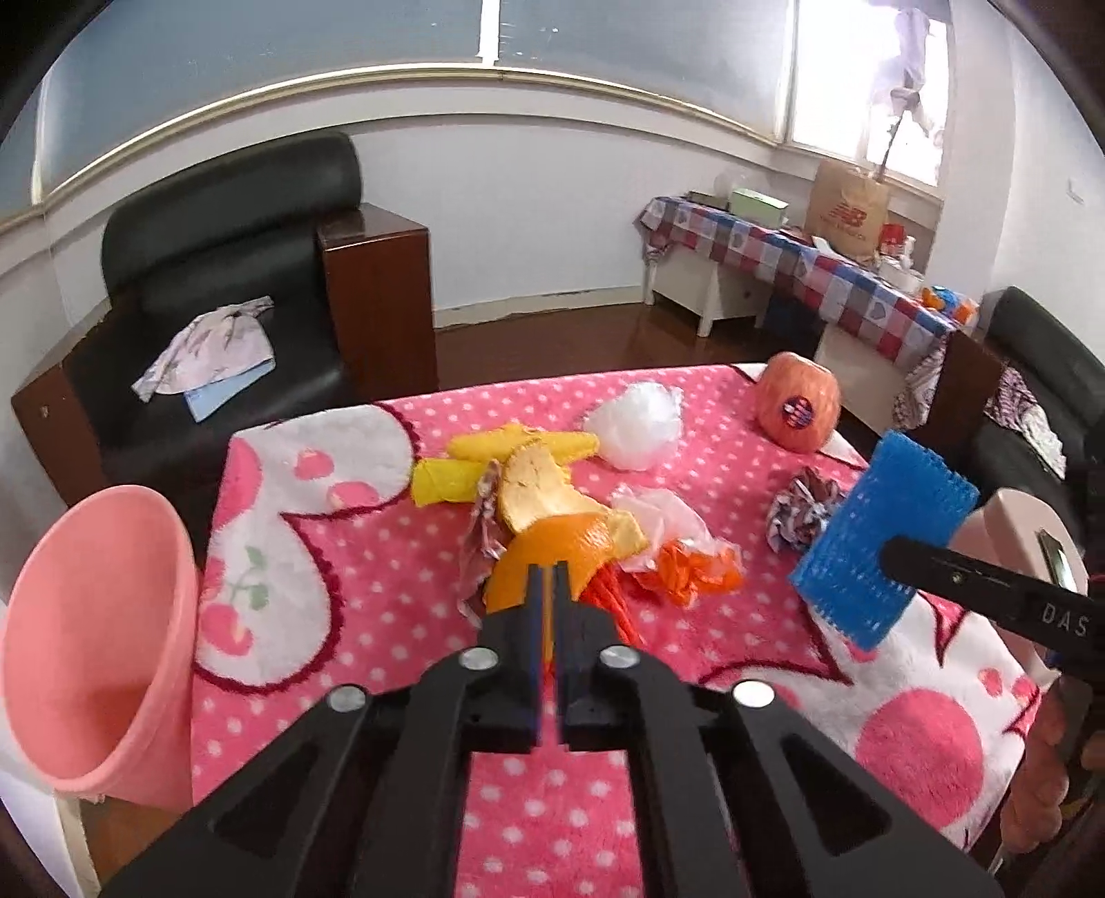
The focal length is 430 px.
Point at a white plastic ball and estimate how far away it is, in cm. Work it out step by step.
Position in the image: (639, 425)
Edge pixels: (583, 427), (682, 427)
Apparent span = 682 - 583 = 99 px
Physical span ≈ 6.5 cm
Depth = focal length · physical span / apparent span = 430 · 6.5 / 99 = 28.2 cm
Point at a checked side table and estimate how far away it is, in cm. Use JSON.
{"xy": [815, 277], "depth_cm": 106.6}
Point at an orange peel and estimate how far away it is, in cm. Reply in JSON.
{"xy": [553, 546], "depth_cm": 17.5}
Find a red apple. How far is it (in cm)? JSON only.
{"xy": [802, 412], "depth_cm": 28.6}
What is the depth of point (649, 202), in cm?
155.0
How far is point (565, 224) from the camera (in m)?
1.474
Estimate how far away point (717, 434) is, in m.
0.322
